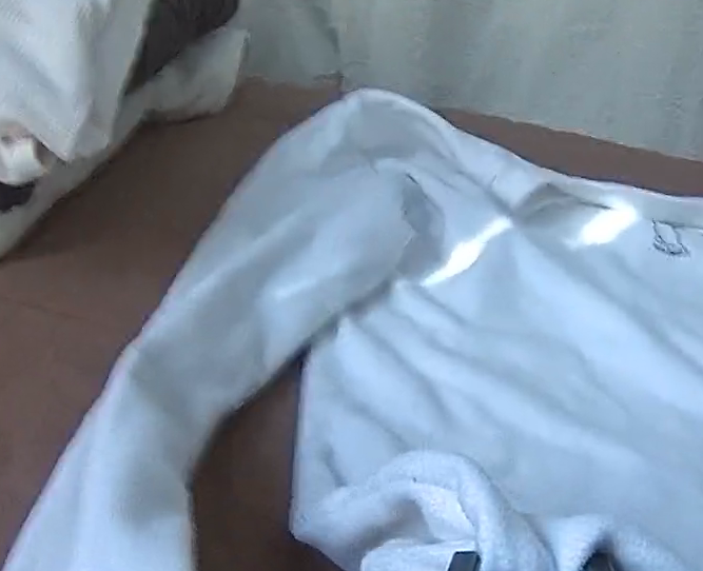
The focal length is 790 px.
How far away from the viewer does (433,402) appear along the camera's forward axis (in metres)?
0.305

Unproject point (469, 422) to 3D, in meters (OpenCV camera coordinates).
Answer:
(0.045, 0.053, 0.297)

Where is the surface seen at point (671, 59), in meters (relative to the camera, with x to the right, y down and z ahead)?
(0.369, -0.283, 0.862)

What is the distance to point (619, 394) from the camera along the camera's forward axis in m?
0.325

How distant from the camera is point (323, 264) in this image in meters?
0.357

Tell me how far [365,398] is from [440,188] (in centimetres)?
17.9

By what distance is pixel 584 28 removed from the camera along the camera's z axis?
0.857 m

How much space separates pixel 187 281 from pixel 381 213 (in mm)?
103

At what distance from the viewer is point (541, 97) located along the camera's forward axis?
0.876 metres

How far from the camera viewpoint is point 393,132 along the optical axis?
49.2 cm

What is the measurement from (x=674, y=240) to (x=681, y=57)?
503 mm

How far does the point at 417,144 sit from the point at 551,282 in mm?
150

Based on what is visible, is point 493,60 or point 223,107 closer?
point 223,107

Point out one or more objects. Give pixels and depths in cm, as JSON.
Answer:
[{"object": "white long-sleeved shirt", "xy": [671, 412], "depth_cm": 32.2}]

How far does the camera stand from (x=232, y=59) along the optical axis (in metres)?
0.588

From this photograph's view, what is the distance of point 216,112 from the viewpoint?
0.597 metres

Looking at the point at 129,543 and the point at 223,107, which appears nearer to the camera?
the point at 129,543

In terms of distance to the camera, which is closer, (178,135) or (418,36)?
(178,135)
